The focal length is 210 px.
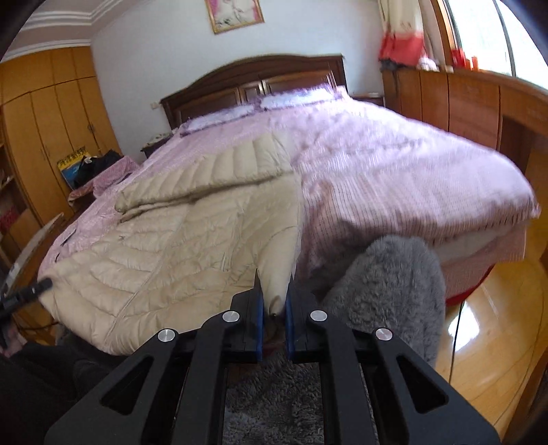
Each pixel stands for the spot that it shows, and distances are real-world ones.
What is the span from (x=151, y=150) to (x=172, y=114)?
0.49m

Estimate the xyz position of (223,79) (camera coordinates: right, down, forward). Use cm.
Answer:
(-52.7, -153.5, 181.4)

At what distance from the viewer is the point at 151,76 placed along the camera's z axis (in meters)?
1.69

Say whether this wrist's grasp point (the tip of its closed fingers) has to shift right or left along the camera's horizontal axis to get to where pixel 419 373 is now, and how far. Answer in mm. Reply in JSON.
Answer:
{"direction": "right", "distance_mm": 46}

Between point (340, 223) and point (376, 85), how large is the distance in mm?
2540

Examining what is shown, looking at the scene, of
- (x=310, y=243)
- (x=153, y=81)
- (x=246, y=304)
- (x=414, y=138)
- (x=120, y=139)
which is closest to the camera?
(x=246, y=304)

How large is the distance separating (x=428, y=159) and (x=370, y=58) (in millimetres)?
2310

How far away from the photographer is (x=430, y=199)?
0.820 feet

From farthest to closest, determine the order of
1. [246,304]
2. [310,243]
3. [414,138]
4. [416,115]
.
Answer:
[416,115]
[414,138]
[310,243]
[246,304]

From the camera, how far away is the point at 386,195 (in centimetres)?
27.6

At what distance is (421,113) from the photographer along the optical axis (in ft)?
4.52

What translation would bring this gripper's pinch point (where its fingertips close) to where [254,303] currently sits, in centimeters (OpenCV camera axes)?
(-0.9, -0.4, -4.5)

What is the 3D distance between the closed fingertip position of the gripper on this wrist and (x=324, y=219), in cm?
15.6

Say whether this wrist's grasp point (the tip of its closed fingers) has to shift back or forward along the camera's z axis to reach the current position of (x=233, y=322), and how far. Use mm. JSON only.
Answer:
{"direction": "back", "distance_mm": 58}

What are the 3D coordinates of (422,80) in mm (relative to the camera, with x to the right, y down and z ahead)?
(1299, -1253, 1157)

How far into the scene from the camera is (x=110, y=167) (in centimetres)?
149.5

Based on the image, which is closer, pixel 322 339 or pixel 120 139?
pixel 322 339

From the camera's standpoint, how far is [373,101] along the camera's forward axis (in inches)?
68.62

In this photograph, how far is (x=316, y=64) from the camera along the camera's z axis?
1741 millimetres

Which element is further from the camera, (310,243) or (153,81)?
(153,81)

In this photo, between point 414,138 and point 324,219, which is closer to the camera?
point 324,219

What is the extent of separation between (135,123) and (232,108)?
1342mm

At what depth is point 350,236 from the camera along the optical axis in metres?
0.25

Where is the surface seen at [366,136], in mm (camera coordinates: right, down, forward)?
(281, -262, 547)

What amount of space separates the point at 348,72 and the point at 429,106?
102.0 cm

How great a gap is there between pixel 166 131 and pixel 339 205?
8.344ft

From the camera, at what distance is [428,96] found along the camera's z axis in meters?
1.17
